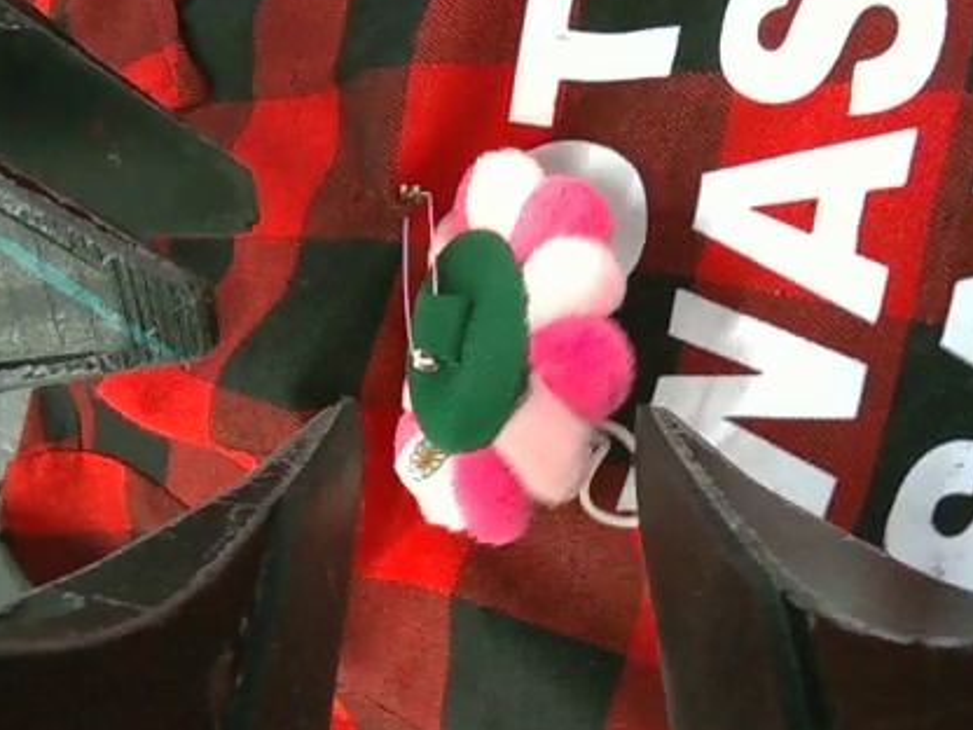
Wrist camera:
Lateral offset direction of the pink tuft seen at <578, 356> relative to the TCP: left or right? right
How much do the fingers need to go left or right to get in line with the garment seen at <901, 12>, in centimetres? right 7.0
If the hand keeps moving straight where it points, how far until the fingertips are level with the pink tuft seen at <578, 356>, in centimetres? 1.1
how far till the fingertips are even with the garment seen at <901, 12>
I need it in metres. 0.058
